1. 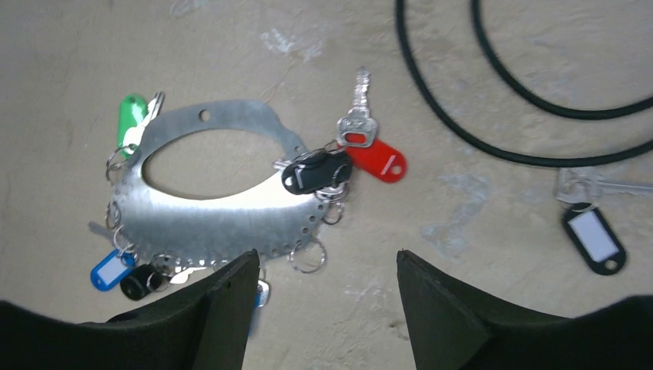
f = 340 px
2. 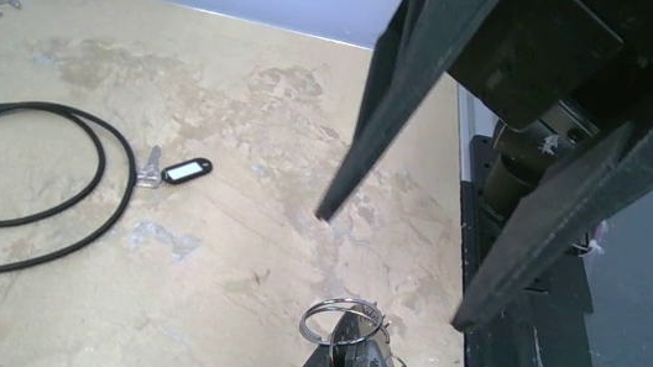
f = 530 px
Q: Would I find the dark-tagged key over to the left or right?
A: left
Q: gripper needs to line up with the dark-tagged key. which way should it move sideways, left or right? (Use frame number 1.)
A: right
